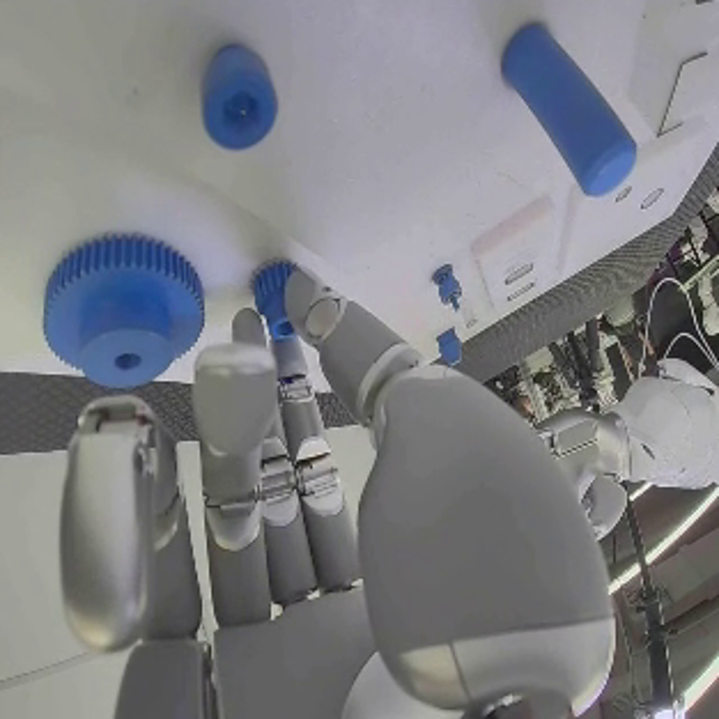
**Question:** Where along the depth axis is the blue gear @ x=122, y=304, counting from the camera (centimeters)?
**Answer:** Approx. 8.6 cm

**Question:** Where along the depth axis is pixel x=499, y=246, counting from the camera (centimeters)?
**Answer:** Approx. 17.3 cm

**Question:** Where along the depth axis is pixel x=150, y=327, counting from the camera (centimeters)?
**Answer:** Approx. 9.3 cm

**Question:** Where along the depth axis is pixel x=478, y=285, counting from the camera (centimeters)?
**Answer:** Approx. 22.5 cm

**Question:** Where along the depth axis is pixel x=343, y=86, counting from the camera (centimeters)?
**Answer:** Approx. 7.4 cm

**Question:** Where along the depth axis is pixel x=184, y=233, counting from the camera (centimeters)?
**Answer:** Approx. 9.4 cm

